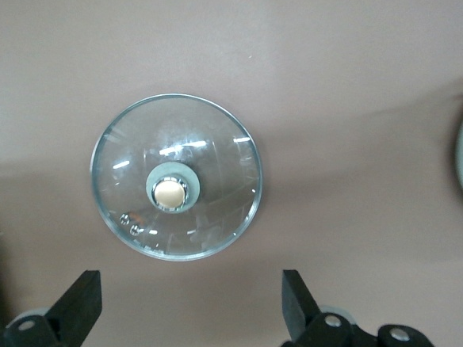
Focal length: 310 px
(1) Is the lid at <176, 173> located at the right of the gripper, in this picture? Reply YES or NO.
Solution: NO.
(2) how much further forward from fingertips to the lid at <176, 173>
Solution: 23.3 centimeters from the fingertips.
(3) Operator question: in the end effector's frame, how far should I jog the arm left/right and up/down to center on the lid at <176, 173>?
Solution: Go 3.5 centimeters to the left and 2.7 centimeters up.
